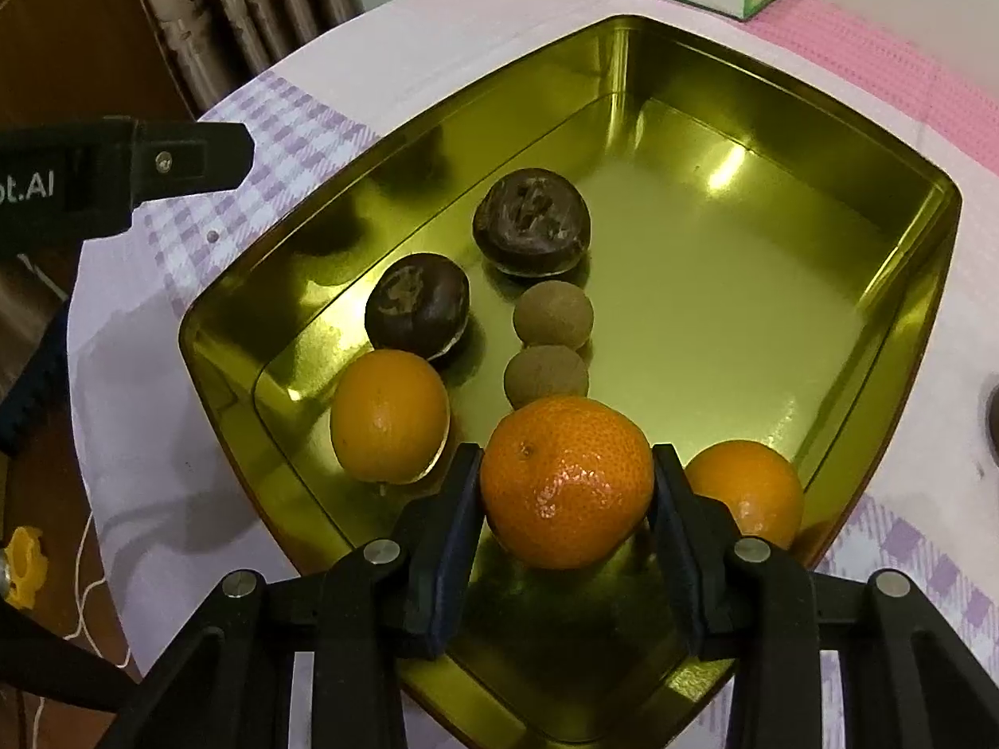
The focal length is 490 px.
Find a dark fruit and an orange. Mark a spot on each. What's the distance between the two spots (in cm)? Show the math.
Dark fruit: at (418, 304), depth: about 14.7 cm
Orange: at (568, 473), depth: about 9.4 cm
Difference in the image plane: about 5.9 cm
Depth difference = 14.7 - 9.4 = 5.3 cm
Straight-line distance = sqrt(difference in the image plane^2 + depth difference^2) = sqrt(5.9^2 + 5.3^2) = 7.9 cm
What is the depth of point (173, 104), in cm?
70.8
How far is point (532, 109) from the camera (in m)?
0.197
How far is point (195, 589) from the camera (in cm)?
12.2
